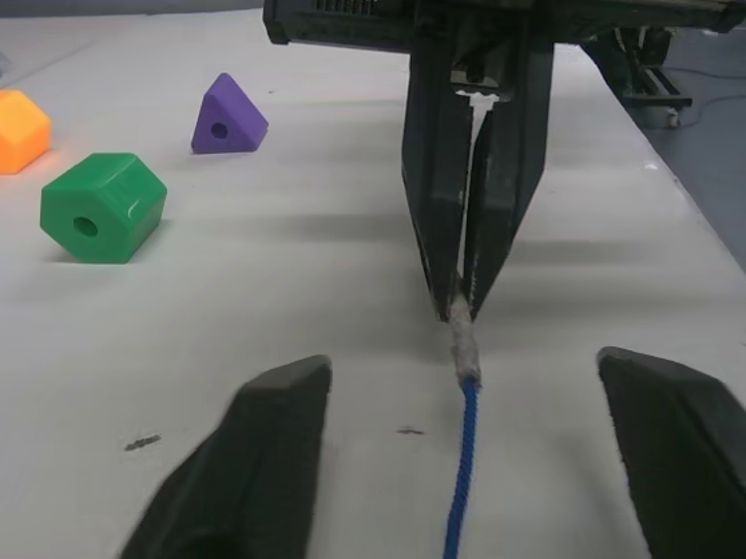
Operator: To carry something from the purple block at (x=233, y=126) over to the green block at (x=102, y=207), which direction in the camera image does the arm travel, right or left?
Robot: left
Operator: Suppose the wrist-camera picture is spun 180 degrees. Of the yellow-orange block at (x=19, y=123) or the green block at (x=102, y=207), which ends up closer to the image's top?
Robot: the green block
Operator: To shrink the gap between the purple block at (x=233, y=126) and the yellow-orange block at (x=19, y=123), which way in the picture should the purple block at (x=233, y=126) be slid, left or right?
Robot: left
Operator: Suppose you trimmed away the left half of the picture. Would most of the green block at (x=102, y=207) remain?
Robot: no
